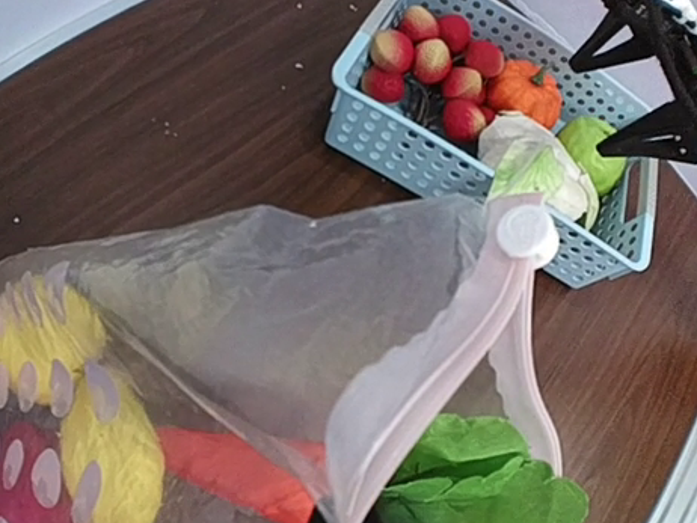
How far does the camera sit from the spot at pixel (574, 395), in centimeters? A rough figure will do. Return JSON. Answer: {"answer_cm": 40}
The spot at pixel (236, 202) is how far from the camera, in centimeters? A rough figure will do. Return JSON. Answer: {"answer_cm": 38}
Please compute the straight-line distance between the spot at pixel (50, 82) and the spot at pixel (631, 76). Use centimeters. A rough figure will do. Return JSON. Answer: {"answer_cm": 67}
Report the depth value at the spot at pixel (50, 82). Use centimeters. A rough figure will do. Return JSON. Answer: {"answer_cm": 37}
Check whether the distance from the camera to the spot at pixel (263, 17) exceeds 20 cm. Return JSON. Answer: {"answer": true}
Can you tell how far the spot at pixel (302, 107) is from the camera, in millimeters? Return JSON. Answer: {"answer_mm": 429}
